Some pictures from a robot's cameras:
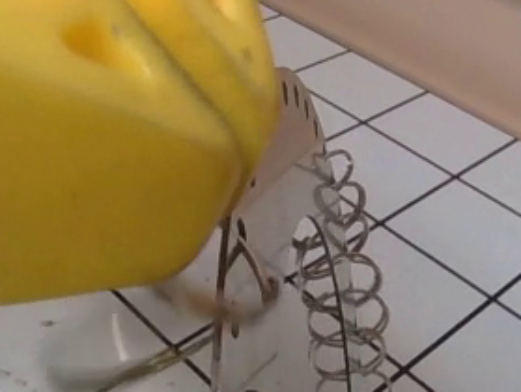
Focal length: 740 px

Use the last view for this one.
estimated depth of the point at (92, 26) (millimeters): 52
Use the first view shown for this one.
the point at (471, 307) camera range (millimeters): 501
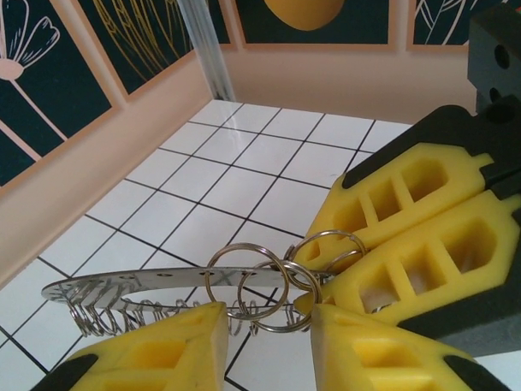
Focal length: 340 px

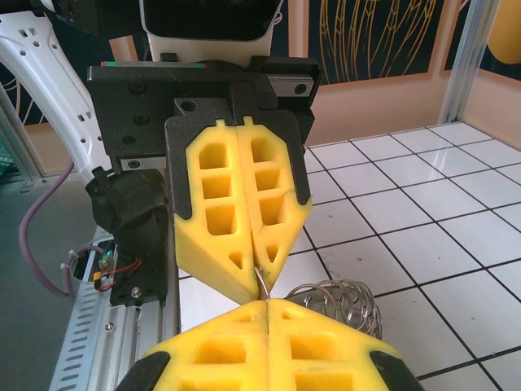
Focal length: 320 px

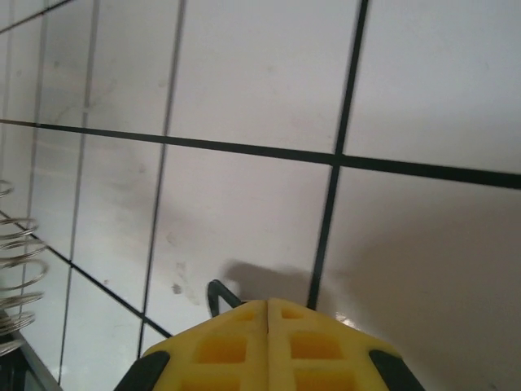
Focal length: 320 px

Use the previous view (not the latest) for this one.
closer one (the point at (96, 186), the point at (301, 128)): point at (301, 128)
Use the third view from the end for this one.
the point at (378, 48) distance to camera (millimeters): 599
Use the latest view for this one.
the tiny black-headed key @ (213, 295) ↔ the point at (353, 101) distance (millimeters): 96
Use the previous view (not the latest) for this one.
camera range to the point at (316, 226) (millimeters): 510
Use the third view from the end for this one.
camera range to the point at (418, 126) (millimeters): 94
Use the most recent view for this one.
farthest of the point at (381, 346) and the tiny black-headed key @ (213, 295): tiny black-headed key @ (213, 295)
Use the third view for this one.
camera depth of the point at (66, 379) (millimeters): 339
